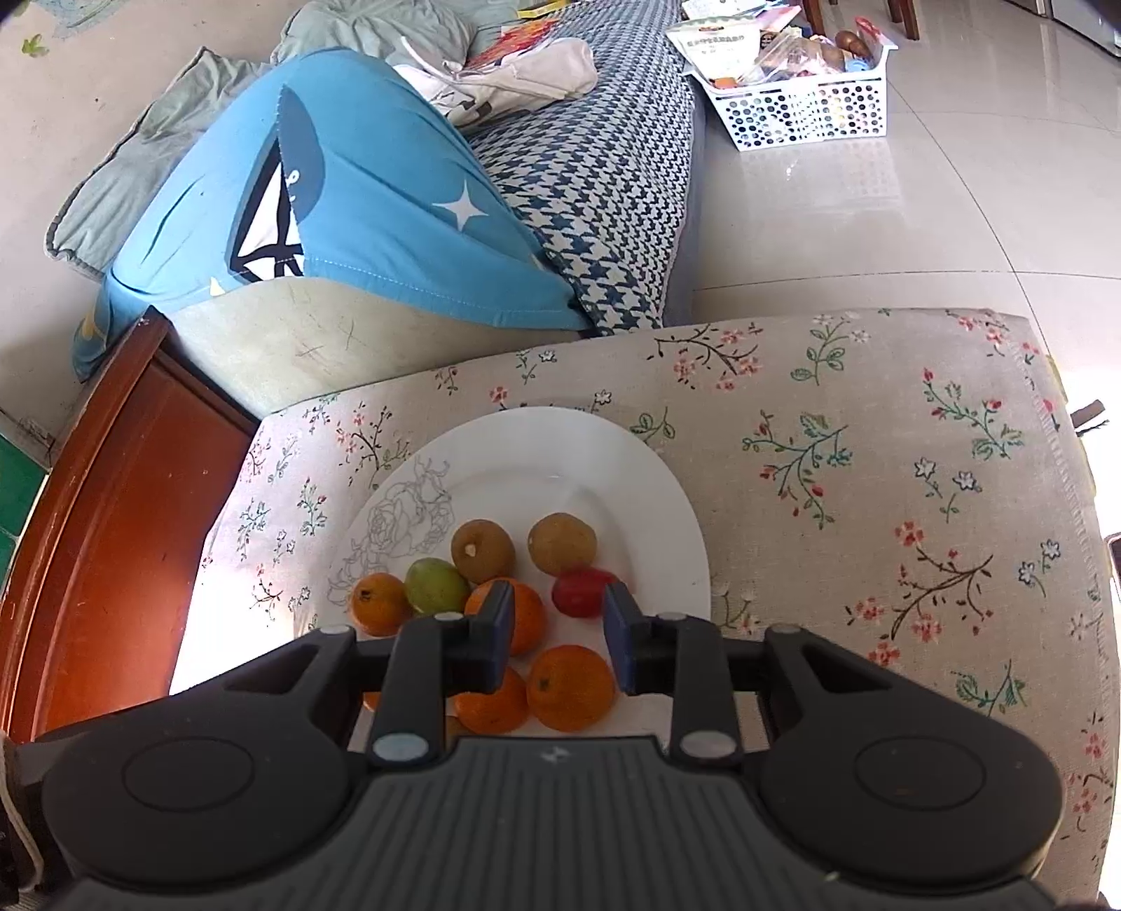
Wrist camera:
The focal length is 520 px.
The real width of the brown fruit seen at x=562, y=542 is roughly 2.7 centimetres.
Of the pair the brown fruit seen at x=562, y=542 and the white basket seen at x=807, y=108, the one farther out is the white basket.
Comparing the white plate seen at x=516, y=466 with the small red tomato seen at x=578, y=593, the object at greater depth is the white plate.
